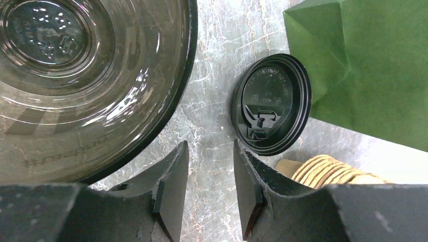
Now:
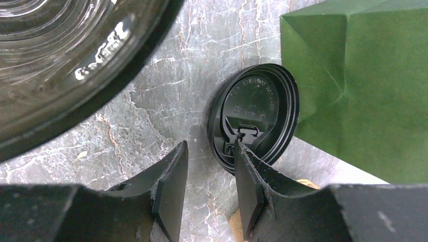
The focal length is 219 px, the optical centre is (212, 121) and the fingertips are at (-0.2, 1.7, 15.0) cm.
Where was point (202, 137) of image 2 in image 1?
[228, 124]
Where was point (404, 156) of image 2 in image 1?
[409, 116]
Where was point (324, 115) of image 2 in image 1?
[334, 93]
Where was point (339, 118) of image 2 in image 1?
[348, 94]
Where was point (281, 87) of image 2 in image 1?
[292, 74]
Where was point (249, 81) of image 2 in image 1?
[262, 72]
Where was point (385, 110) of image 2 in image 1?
[386, 78]
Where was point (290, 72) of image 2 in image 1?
[298, 59]
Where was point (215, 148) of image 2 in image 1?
[240, 133]
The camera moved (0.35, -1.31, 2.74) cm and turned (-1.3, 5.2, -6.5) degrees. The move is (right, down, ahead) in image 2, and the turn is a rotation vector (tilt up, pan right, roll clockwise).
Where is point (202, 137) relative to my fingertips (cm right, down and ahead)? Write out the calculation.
Match in image 1: (228, 124)
Lens distortion: small
Corrected for the turn = (228, 124) rotated by (1.3, -5.2, 6.5) degrees = (208, 120)
Disparity in y = 120 − 137 = -17 px
Pixels from centre = 120 − 121 = -1 px
Depth = (focal length × move down − pixels from centre × move ahead) / disparity = (219 × (-1.31) − (-1) × 2.74) / (-17) = (-286.89 − (-2.74)) / (-17) = -284.15 / (-17) = 16.7 cm
Right of the camera = (x − centre x) × depth / focal length = (202 − 212) × 16.7 / 219 = -0.8 cm
Down from the camera = (y − centre y) × depth / focal length = (137 − 121) × 16.7 / 219 = 1.2 cm
Offset = (right, down, depth) − fingertips = (-0.8, 1.2, 16.7) − (-0.2, 1.7, 15.0) = (-0.6, -0.5, 1.7) cm
Between the fingers? maybe
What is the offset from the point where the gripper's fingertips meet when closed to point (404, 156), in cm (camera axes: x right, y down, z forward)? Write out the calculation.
Match in image 1: (409, 116)
Lens distortion: small
Corrected for the turn = (409, 116) rotated by (1.3, -5.2, 6.5) degrees = (375, 131)
Disparity in x = 375 − 404 = -29 px
Pixels from centre = 375 − 212 = 163 px
Depth = (focal length × move right − pixels from centre × move ahead) / disparity = (219 × 0.35 − 163 × 2.74) / (-29) = (76.65 − 446.62) / (-29) = -369.97 / (-29) = 12.8 cm
Right of the camera = (x − centre x) × depth / focal length = (404 − 212) × 12.8 / 219 = 11.2 cm
Down from the camera = (y − centre y) × depth / focal length = (156 − 121) × 12.8 / 219 = 2.0 cm
Offset = (right, down, depth) − fingertips = (11.2, 2.0, 12.8) − (-0.2, 1.7, 15.0) = (11.4, 0.3, -2.2) cm
Between the fingers? no
